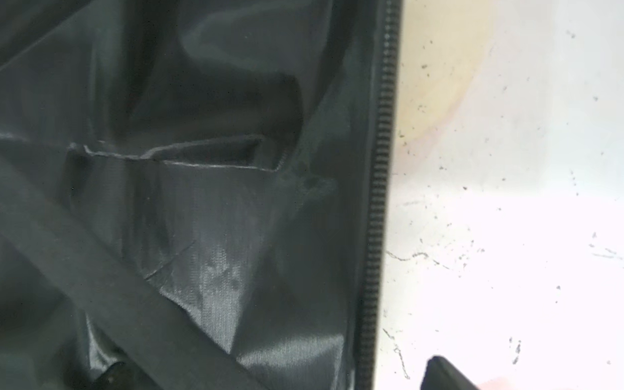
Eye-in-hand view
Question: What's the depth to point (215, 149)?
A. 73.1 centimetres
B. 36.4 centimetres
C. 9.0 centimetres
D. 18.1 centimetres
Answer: D

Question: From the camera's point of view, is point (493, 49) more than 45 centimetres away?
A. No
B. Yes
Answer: A

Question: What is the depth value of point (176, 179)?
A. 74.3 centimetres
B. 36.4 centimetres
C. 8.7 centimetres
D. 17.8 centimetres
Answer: D

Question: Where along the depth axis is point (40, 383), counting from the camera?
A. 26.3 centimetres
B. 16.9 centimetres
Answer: B

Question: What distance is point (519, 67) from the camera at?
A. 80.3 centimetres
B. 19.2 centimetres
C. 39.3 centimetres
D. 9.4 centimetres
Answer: B

